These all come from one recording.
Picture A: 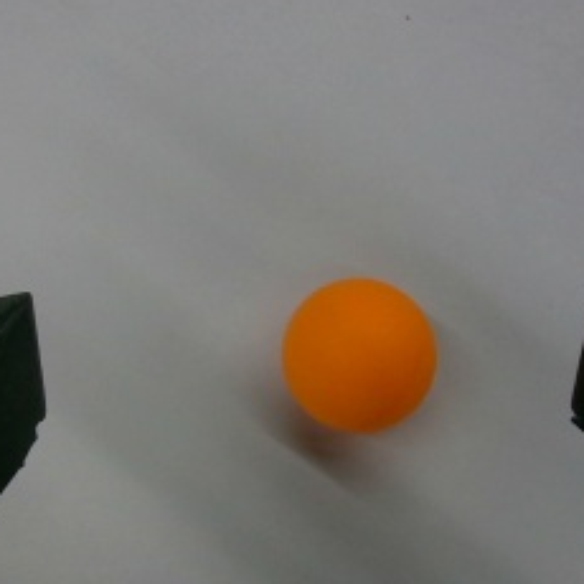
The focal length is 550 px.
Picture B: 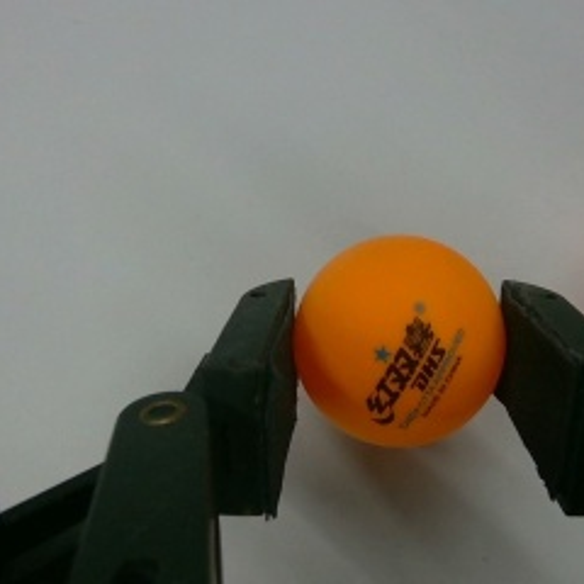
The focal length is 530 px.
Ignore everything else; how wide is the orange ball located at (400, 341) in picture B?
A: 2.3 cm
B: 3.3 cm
B
